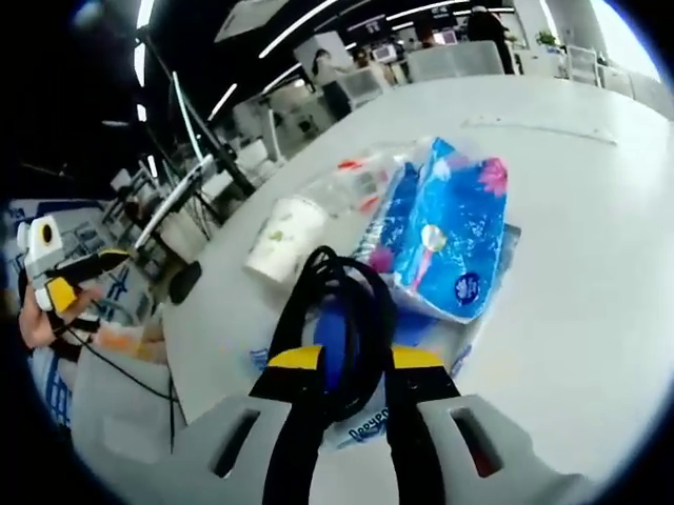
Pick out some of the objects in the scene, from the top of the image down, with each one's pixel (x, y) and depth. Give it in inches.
- white office chair: [361, 86]; 76.3 in
- clear plastic bag: [355, 183]; 8.7 in
- white paper cup: [295, 226]; 7.8 in
- blue plastic package: [445, 263]; 5.0 in

